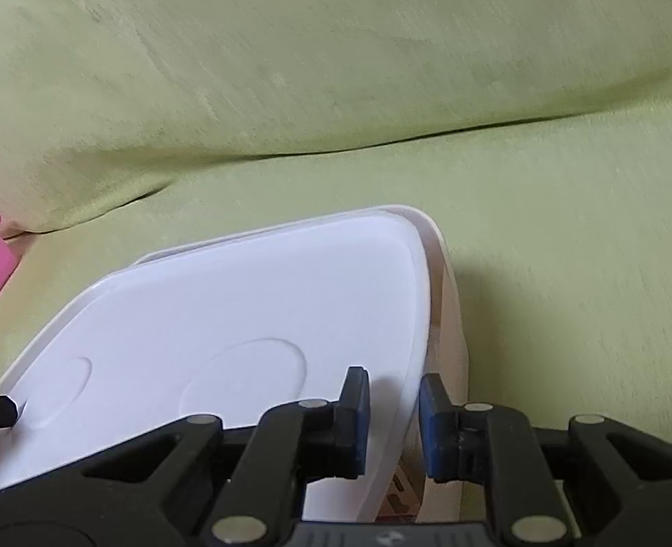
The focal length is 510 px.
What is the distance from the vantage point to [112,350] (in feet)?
0.755

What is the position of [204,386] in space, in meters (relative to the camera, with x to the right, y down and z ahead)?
(-0.050, 0.042, 0.186)

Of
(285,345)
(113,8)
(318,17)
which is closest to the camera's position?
(285,345)

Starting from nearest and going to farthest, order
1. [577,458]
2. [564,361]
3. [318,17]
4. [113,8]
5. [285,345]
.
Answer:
[577,458], [285,345], [564,361], [318,17], [113,8]

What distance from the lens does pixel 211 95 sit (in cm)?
62.1

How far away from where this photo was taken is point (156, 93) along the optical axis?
0.648 m

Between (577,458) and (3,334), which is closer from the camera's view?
(577,458)

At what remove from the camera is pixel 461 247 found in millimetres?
433

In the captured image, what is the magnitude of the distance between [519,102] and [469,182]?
0.108 metres

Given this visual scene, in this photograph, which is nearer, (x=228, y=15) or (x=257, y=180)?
(x=228, y=15)

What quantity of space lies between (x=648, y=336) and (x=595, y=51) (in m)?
0.289

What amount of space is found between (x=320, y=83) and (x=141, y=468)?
20.91 inches

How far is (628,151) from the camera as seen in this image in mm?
418

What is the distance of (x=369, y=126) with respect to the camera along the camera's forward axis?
0.582 meters

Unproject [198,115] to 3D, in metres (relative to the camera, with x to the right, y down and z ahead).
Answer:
(-0.188, -0.209, 0.653)

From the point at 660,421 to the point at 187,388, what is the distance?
270 millimetres

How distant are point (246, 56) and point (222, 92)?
0.231 feet

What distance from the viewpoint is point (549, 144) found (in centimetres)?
47.8

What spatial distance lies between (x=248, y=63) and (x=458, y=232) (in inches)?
12.52

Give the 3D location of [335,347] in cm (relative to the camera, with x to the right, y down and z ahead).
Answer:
(0.0, 2.5, 17.1)

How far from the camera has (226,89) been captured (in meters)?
0.603

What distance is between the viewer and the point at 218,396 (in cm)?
17.9

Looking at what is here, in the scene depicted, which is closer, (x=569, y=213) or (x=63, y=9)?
(x=569, y=213)
